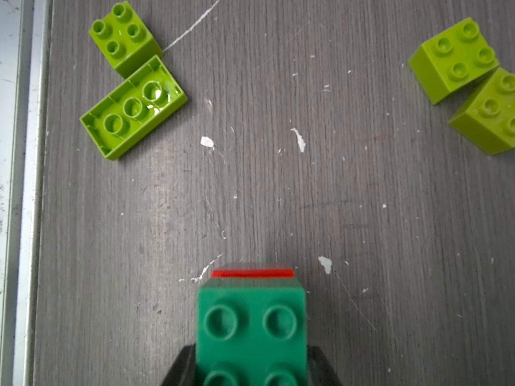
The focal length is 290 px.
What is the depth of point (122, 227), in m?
0.193
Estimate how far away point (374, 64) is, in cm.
18.8
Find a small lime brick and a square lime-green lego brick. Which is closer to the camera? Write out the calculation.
Small lime brick: at (150, 95), depth: about 19.1 cm
Square lime-green lego brick: at (453, 58), depth: about 16.5 cm
Comparison: 16.5 < 19.1
Answer: square lime-green lego brick
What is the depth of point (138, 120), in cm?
19.0
